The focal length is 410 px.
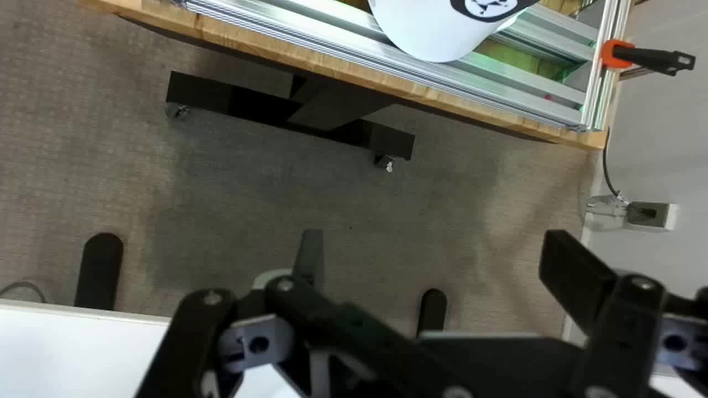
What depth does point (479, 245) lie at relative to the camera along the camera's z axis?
1.425m

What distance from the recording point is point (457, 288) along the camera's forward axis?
4.612 feet

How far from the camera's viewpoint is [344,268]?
128.4 cm

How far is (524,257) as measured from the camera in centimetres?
148.5

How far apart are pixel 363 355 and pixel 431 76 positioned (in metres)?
0.361

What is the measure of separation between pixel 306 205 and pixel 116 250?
1.708ft

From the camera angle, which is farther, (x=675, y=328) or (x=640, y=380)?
(x=675, y=328)

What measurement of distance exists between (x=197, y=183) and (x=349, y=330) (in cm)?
115.4

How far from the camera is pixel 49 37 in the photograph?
1033 mm

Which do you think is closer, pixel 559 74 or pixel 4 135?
pixel 559 74

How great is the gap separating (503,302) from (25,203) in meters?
1.483

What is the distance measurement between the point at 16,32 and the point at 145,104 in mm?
326

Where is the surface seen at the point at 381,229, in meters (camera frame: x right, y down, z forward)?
(0.082, 0.094, 1.315)

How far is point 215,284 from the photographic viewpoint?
1.177 m

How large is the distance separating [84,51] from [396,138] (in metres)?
0.866

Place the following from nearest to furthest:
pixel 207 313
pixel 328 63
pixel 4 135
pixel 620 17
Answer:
1. pixel 207 313
2. pixel 328 63
3. pixel 620 17
4. pixel 4 135

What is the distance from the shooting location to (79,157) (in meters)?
1.065

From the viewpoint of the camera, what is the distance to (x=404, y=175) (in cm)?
133.1

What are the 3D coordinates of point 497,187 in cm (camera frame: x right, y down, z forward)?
(50.0, -4.8, 143.6)

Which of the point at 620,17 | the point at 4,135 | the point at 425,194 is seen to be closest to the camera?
the point at 620,17

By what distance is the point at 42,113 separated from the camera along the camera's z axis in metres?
1.037

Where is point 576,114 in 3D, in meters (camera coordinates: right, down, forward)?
(0.242, -0.095, 0.446)
